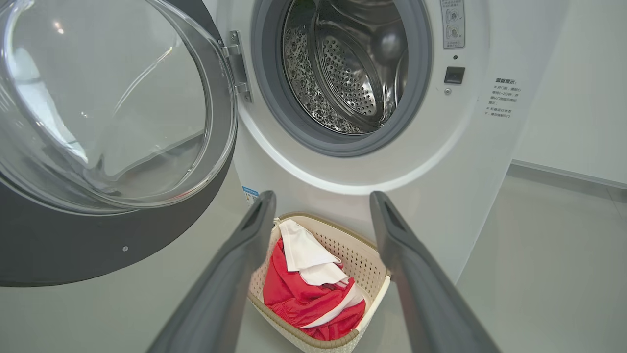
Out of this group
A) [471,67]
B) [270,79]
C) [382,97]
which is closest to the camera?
[471,67]

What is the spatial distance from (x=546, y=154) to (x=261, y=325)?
96.9 cm

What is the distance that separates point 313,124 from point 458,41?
0.29 meters

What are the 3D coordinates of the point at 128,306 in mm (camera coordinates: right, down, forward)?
(-421, 301, 536)

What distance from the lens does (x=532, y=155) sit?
0.77 metres

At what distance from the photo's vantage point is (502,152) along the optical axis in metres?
0.29

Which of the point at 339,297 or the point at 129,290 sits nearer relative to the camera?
the point at 339,297

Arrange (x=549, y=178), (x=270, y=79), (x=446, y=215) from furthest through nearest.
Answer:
1. (x=549, y=178)
2. (x=270, y=79)
3. (x=446, y=215)

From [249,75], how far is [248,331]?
0.51m

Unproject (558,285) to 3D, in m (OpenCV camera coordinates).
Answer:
(0.551, 0.247, 0.507)

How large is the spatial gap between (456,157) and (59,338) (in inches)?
33.06

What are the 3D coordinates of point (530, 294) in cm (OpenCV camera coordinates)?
(47.3, 25.8, 49.9)

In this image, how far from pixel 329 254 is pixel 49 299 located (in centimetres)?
69.9

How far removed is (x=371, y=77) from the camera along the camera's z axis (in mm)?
692

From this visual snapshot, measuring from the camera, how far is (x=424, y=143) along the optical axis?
1.175ft

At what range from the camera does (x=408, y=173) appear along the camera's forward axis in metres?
0.40

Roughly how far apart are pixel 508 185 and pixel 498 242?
30.5cm

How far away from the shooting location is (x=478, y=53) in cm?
26.7

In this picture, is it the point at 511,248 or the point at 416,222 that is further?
the point at 511,248

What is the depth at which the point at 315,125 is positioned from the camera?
0.50 meters

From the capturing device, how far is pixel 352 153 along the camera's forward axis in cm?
43.2

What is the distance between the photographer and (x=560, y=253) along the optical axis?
57.6 centimetres

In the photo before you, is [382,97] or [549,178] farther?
[549,178]
